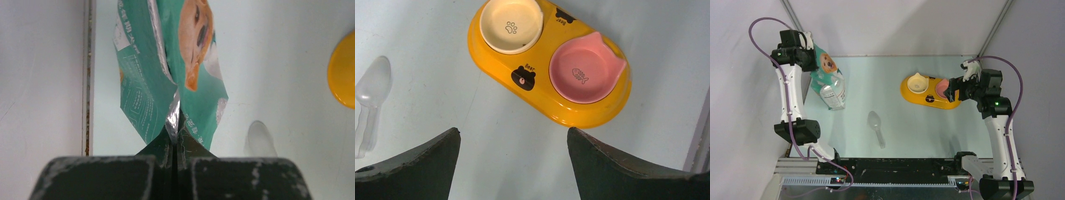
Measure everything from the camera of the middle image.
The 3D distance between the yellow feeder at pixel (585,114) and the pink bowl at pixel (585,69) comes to four inches.
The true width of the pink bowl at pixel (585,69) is five inches.
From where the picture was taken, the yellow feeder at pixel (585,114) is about fifteen inches away.
